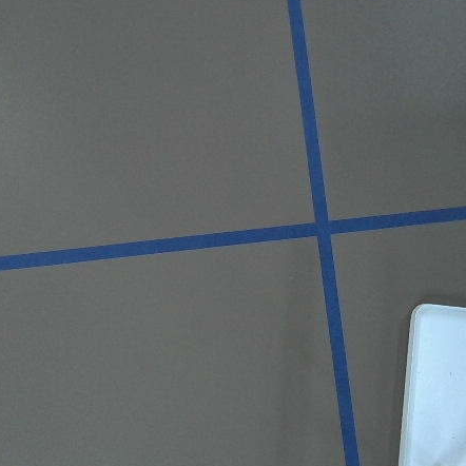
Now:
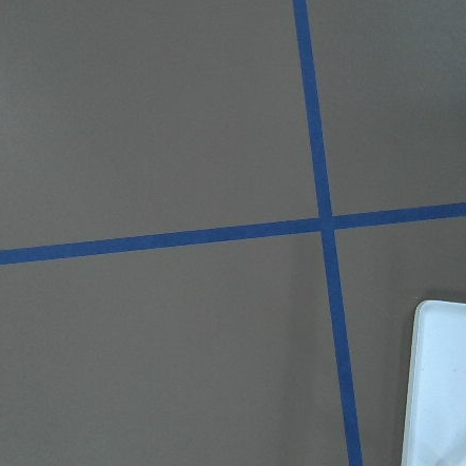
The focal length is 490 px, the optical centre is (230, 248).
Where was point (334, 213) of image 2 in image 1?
[330, 218]
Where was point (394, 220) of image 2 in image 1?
[390, 225]
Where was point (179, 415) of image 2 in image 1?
[178, 420]
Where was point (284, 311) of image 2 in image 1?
[281, 315]
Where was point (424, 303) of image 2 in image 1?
[420, 307]
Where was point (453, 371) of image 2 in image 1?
[450, 374]
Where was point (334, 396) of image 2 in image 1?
[331, 400]
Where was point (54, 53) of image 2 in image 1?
[52, 60]
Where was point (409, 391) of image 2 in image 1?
[406, 394]
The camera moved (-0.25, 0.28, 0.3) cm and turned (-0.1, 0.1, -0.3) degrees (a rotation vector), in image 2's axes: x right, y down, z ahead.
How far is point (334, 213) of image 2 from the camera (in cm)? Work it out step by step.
In image 1: (330, 218)
Lens distortion: small
Corrected for the turn = (330, 218) rotated by (0.1, -0.1, 0.3) degrees = (329, 218)
Parallax in x = 329 − 334 = -5 px, too small to triangulate
Depth by eye ≈ 36.3 cm
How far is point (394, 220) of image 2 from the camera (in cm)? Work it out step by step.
In image 1: (390, 225)
Lens distortion: small
Corrected for the turn = (390, 225) rotated by (0.1, -0.1, 0.3) degrees = (389, 225)
Parallax in x = 389 − 394 = -5 px, too small to triangulate
Depth by eye ≈ 36.5 cm
